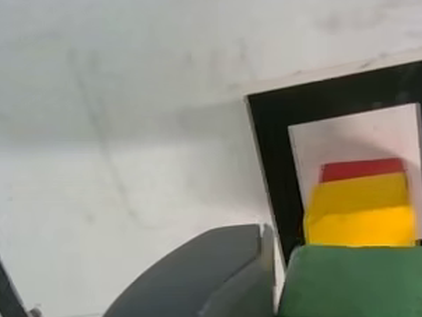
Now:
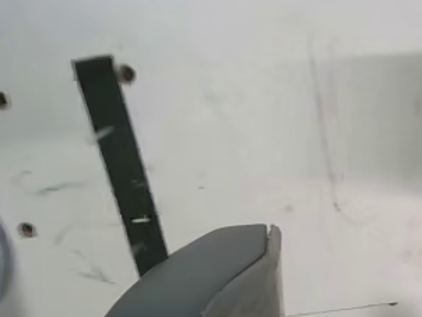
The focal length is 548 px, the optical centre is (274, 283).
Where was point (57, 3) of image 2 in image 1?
out of view
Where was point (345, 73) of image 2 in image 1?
[112, 91]
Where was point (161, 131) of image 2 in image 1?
out of view
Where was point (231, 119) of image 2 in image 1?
[23, 136]
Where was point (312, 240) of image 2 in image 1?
[118, 244]
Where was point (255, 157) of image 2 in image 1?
[51, 169]
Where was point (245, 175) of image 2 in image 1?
[46, 185]
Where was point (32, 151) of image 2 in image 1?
out of view
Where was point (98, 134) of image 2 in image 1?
out of view
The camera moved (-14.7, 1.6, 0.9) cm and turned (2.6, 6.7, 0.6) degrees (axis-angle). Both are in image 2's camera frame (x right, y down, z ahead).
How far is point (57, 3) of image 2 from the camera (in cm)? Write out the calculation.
Match in image 1: out of view, so can't triangulate
Estimated depth ≈ 24.5 cm
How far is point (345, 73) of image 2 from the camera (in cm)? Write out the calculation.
Match in image 1: (112, 91)
Lens distortion: small
Without the rotation = (112, 91) rotated by (-2.6, -6.7, -0.6) degrees = (41, 113)
Shift in x = 41 - 345 = -304 px
Pixels from centre = 41 - 274 = -233 px
Depth = (focal length · move right - pixels from centre · move ahead) / shift = (548 · (-14.7) - (-233) · 0.9) / (-304) = (-8055.6 - (-209.7)) / (-304) = -7845.9 / (-304) = 25.8 cm
